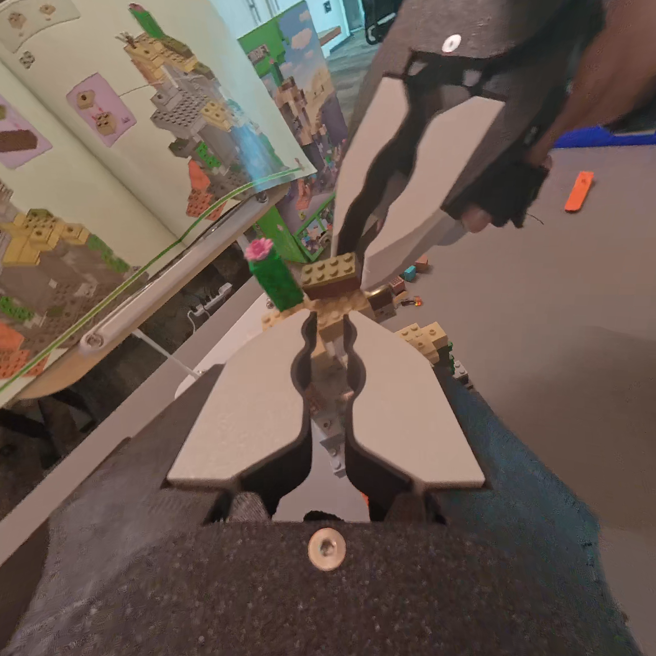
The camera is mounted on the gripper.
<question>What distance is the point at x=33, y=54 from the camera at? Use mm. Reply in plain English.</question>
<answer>It's roughly 218 mm from the lens.</answer>
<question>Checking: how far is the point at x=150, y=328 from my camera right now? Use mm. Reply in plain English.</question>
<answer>1879 mm.</answer>
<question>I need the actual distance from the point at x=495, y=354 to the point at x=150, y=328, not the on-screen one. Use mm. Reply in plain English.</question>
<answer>Somewhere around 2002 mm.</answer>
